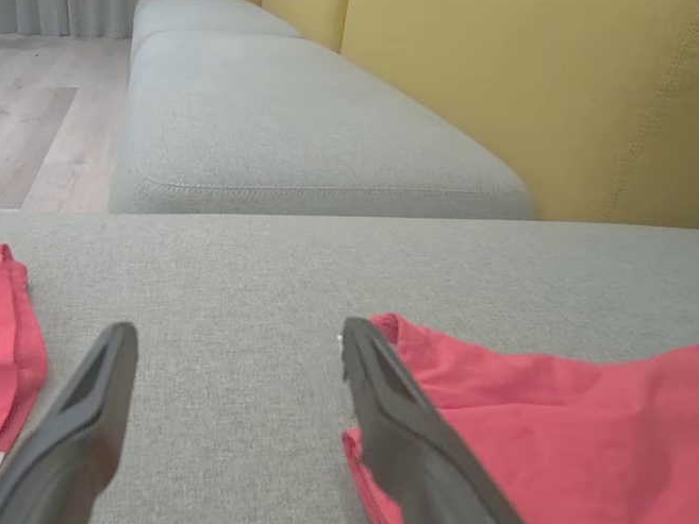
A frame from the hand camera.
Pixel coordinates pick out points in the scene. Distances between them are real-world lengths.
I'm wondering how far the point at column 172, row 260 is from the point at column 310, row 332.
about 4.8 in
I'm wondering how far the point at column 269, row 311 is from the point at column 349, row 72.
about 35.6 in
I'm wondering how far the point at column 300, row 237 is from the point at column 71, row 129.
about 62.2 in
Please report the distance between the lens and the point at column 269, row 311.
about 12.6 in
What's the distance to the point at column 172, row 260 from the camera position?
about 14.2 in
